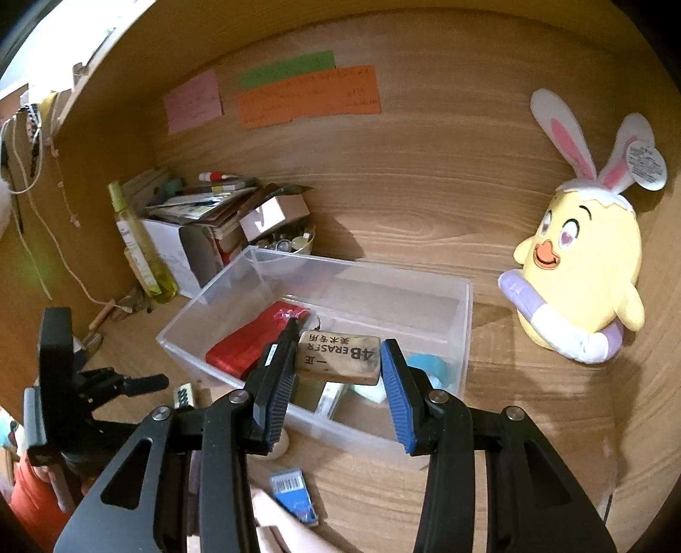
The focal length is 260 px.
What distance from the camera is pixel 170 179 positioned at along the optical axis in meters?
0.42

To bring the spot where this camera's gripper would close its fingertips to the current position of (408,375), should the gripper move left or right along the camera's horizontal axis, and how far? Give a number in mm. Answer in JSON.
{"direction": "right", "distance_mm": 25}

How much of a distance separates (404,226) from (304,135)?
0.596 feet

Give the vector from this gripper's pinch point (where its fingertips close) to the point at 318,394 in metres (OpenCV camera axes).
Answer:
(-0.017, 0.069, 0.104)

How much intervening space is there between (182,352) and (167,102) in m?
0.45

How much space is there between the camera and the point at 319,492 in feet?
0.52

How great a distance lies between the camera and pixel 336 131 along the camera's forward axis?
292mm

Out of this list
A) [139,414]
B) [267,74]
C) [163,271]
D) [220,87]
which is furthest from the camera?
[163,271]

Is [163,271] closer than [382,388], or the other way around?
[382,388]

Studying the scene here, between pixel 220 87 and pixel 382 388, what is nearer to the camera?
pixel 382 388

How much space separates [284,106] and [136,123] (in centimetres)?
35.2

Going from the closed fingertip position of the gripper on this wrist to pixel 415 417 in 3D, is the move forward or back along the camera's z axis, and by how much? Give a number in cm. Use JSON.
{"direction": "back", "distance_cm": 6.2}

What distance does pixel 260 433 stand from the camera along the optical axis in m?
0.07

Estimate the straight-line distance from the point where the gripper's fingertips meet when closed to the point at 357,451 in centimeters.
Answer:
11.0

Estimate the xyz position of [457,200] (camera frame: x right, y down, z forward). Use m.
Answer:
(0.153, -0.103, 0.292)

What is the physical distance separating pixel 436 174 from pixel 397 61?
147 mm

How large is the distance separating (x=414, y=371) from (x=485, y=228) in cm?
28.6

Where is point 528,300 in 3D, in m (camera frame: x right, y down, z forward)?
(0.171, 0.015, 0.186)

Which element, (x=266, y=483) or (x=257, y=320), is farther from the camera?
(x=257, y=320)

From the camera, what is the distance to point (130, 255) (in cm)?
33.0

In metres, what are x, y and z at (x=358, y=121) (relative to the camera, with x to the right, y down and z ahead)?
(0.028, -0.196, 0.275)

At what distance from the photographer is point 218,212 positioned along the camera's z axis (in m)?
0.32

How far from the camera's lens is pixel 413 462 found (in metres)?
0.15

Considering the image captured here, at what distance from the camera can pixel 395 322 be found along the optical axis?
286mm

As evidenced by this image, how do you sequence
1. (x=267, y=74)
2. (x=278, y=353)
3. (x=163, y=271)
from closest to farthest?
(x=278, y=353) < (x=267, y=74) < (x=163, y=271)

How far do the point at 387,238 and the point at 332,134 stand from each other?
16.3cm

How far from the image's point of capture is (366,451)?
0.17 meters
